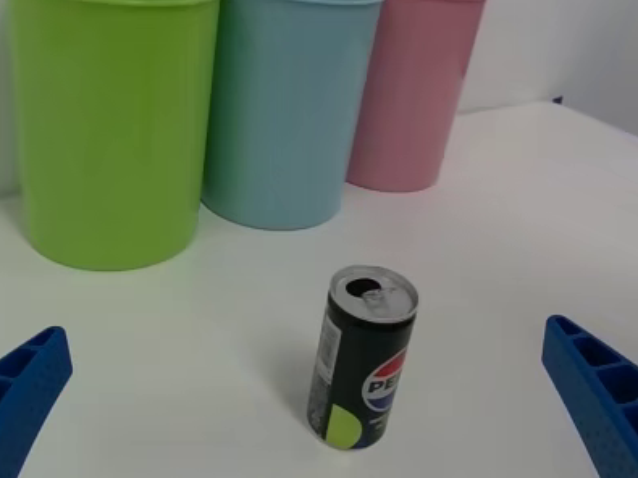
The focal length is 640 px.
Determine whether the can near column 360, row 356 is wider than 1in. Yes
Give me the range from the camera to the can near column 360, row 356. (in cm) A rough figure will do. About 36cm
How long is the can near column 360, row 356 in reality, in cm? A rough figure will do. About 11cm
